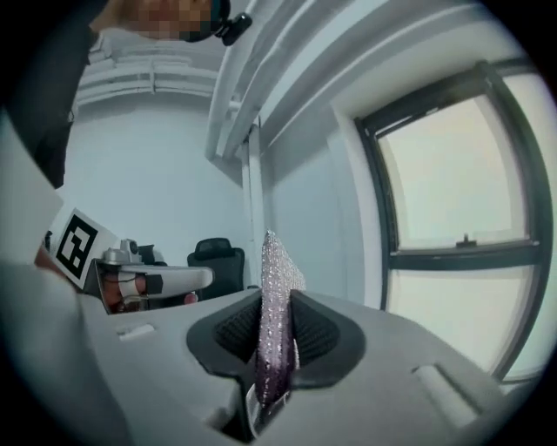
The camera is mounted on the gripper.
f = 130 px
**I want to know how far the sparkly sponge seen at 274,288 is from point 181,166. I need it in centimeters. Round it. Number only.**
154

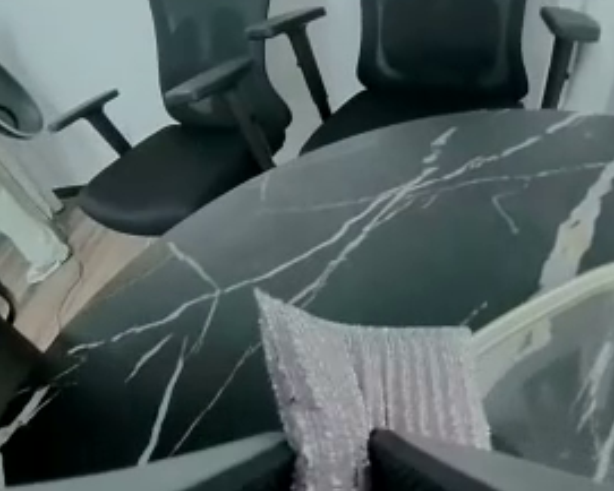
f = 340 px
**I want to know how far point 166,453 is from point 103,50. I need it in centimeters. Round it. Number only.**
167

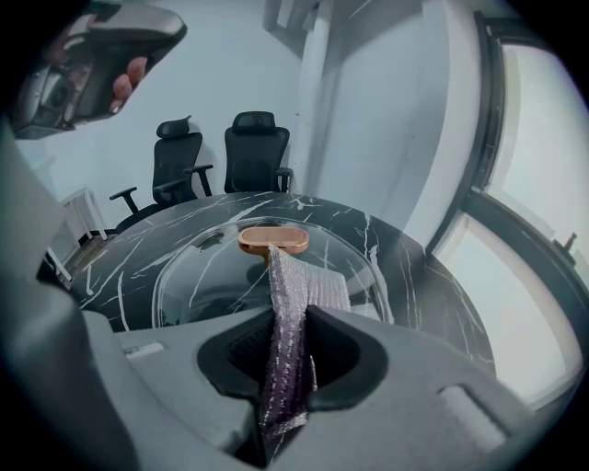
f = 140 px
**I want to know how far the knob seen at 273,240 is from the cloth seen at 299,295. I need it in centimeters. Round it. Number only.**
6

